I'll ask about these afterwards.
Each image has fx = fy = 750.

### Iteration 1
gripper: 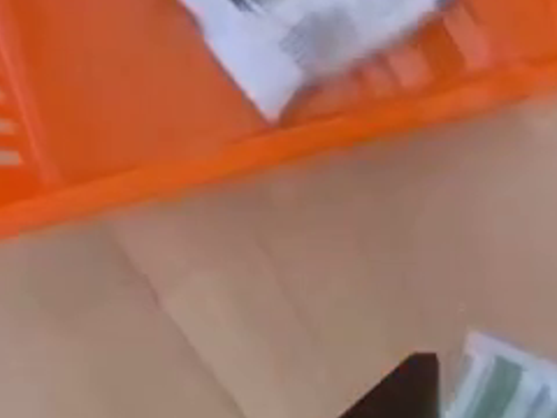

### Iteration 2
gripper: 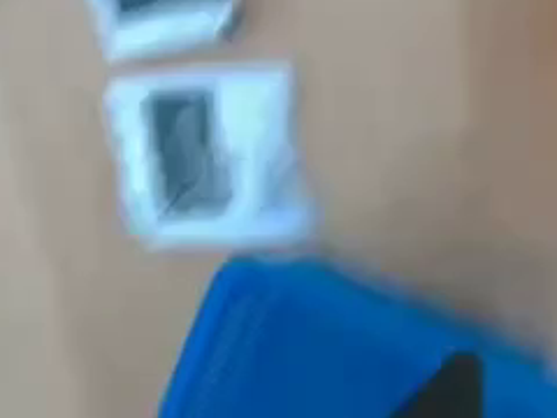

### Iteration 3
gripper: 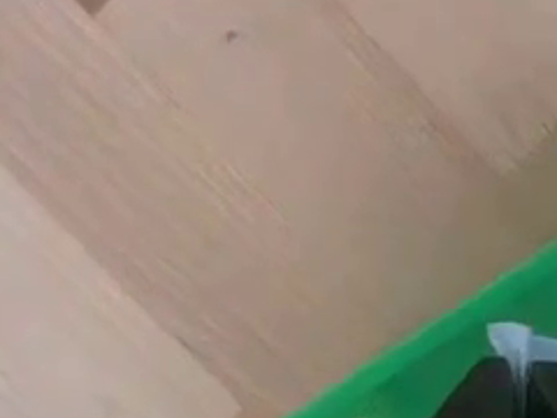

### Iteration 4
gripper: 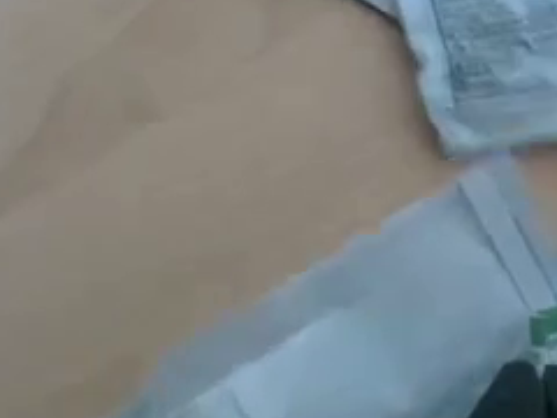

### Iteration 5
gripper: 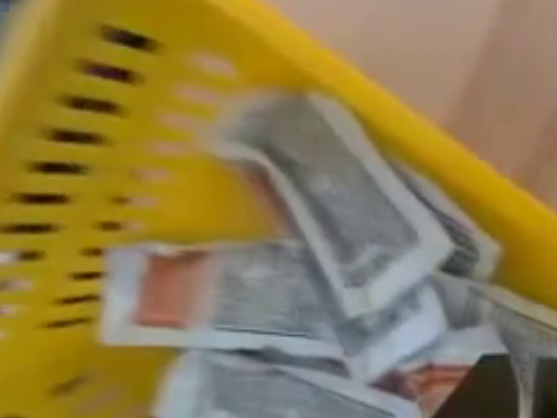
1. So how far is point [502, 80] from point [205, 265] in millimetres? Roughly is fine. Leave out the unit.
78
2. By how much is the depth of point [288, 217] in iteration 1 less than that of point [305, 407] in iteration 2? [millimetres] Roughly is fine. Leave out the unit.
35
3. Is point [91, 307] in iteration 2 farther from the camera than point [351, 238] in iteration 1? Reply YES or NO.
YES
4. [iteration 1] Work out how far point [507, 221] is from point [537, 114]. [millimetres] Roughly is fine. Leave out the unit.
26
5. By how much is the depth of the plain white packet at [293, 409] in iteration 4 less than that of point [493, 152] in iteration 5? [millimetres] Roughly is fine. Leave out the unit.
58
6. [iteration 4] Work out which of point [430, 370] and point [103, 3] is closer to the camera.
point [430, 370]
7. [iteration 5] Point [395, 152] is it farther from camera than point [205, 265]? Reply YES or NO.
NO
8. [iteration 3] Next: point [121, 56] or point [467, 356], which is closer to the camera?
point [467, 356]
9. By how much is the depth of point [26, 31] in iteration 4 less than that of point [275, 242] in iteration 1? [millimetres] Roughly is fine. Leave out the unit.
48
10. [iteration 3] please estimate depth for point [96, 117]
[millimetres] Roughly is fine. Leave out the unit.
212
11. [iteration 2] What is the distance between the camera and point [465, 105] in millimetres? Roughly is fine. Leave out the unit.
215
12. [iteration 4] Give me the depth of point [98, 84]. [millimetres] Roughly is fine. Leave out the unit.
126
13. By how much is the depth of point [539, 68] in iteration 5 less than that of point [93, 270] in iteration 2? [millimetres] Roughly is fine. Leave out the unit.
94
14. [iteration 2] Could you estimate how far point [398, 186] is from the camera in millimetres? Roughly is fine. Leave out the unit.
224
